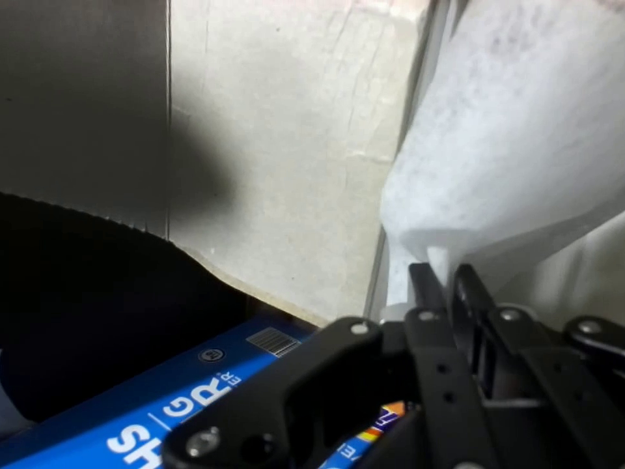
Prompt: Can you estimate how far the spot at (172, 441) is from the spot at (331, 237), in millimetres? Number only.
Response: 116

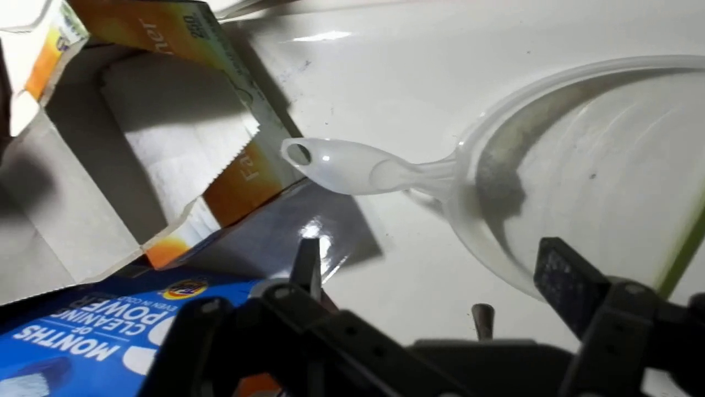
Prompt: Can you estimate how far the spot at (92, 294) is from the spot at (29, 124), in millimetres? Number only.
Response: 198

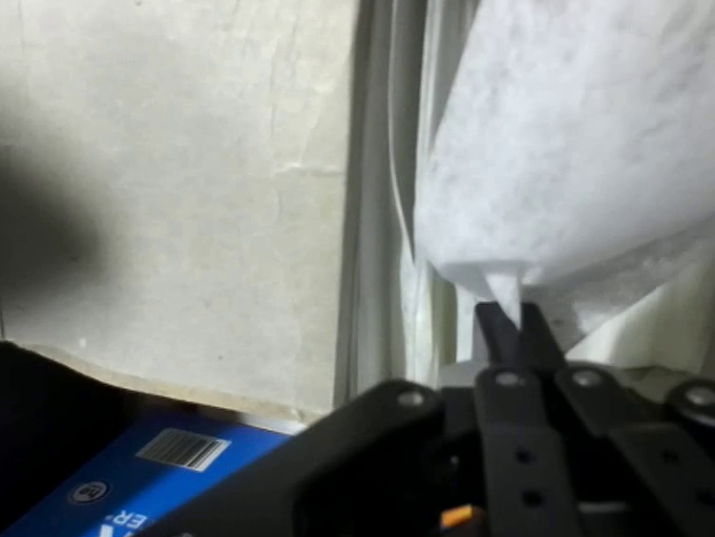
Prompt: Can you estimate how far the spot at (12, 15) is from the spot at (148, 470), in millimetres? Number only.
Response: 227

